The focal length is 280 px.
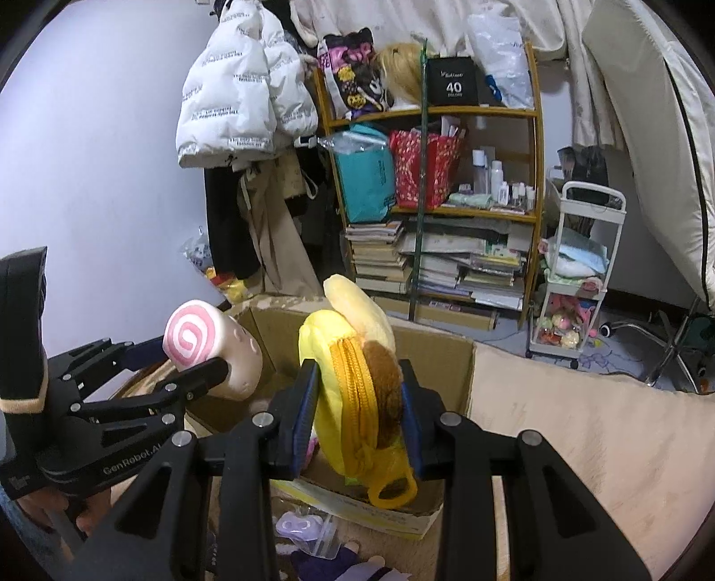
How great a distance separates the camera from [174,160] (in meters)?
0.865

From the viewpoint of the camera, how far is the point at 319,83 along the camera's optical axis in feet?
2.291

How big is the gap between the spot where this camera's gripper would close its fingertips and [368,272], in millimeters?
933

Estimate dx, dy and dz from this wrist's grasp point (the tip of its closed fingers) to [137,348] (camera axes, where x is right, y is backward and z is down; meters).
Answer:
(-0.158, -0.020, 0.000)

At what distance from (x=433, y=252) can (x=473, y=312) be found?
0.270 m

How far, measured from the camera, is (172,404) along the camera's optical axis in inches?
4.39

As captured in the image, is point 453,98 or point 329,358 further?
point 453,98

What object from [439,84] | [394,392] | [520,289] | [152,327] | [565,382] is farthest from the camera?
[152,327]

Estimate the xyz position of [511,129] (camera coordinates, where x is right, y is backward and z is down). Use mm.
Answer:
(557, -742, -602)

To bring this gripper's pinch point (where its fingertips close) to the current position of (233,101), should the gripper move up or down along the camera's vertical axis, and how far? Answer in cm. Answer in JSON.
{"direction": "up", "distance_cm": 55.9}

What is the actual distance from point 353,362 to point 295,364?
9.14 inches

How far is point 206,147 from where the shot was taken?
55.0cm

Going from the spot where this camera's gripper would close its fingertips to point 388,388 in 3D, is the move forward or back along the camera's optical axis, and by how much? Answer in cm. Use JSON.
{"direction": "back", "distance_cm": 2.6}

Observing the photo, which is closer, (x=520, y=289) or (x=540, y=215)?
(x=540, y=215)

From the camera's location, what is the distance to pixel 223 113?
0.548 metres

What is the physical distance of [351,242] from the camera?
0.996 metres

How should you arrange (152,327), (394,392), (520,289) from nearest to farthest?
(394,392), (520,289), (152,327)

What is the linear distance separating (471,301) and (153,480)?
3.244 feet

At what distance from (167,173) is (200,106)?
0.496m

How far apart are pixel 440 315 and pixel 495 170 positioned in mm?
563

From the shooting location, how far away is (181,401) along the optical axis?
118 mm

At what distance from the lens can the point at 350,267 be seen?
108.4 cm

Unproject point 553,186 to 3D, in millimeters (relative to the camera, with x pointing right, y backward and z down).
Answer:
(547, -573, -307)

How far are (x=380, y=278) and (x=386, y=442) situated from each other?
95.6 centimetres

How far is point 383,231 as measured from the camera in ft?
3.005

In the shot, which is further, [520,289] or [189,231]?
[189,231]

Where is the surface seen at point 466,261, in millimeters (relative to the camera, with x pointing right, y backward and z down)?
(374, -877, -120)
